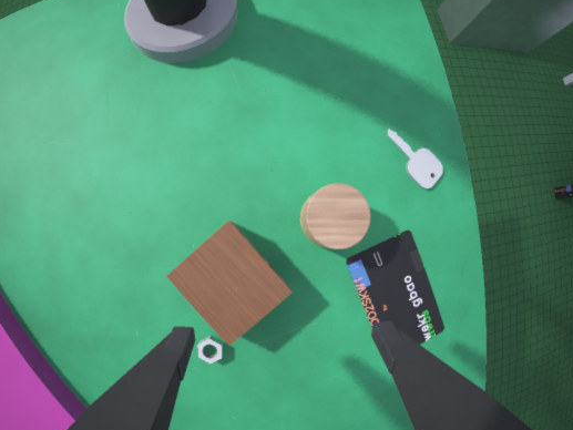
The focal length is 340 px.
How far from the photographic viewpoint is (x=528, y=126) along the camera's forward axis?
121.8 centimetres

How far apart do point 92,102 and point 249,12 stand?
144mm

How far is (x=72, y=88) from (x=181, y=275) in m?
0.180

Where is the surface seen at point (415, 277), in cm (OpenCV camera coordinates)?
(9.4, 4.6, 23.4)

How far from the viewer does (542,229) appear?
46.93 inches

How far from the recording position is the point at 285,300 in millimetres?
227

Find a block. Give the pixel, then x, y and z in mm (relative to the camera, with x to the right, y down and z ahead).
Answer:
(229,283), at (-33, 40, 196)

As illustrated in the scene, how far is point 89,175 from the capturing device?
0.221 meters

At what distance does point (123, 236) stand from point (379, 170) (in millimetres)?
189

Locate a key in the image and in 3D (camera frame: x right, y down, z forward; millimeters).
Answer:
[419,163], at (99, -38, 237)

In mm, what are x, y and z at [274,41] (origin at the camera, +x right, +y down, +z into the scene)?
(-9, -134, 239)

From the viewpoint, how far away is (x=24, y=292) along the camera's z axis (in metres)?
0.211

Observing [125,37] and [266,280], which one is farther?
[125,37]

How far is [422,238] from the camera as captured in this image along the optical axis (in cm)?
23.8

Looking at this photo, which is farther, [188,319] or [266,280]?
[188,319]

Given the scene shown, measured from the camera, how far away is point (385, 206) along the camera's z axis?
237 mm

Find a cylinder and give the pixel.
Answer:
(336, 216)

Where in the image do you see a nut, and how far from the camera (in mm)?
(207, 356), 215 mm

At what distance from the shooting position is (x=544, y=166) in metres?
1.213

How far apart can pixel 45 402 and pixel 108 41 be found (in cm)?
30.6

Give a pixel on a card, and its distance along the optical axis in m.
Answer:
(397, 287), 0.233 m
